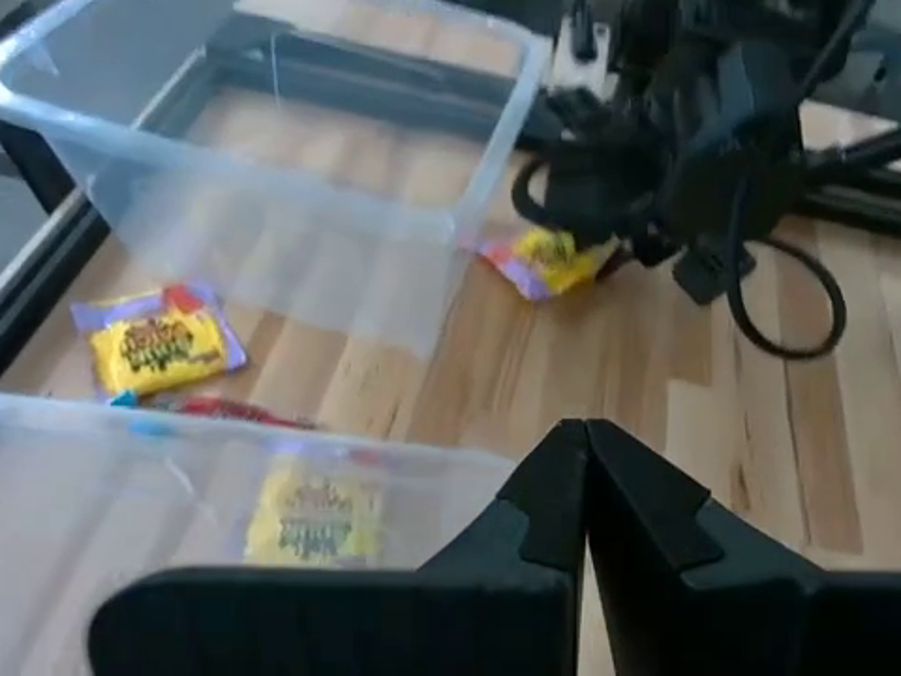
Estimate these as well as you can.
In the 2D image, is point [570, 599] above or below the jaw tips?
Point [570, 599] appears below the jaw tips in the 2D image.
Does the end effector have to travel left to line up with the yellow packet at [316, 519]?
Yep.
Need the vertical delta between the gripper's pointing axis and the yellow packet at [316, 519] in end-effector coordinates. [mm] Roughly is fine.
Should be 155mm down.
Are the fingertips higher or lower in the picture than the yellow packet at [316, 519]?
In the picture, the fingertips appear higher than the yellow packet at [316, 519].
